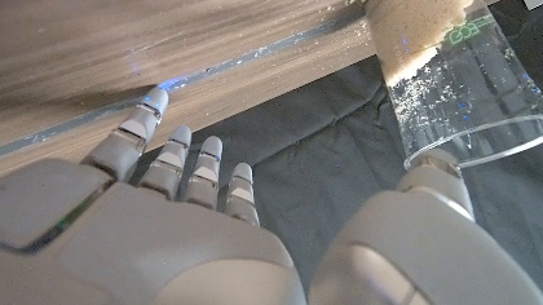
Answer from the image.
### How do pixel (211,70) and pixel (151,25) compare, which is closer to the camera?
Pixel (151,25).

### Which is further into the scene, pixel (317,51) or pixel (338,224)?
Pixel (338,224).

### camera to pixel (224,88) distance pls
276 mm.

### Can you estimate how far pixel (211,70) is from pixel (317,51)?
156 mm.

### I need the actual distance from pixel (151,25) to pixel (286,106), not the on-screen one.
427 mm.

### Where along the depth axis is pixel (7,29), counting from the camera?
75 mm.

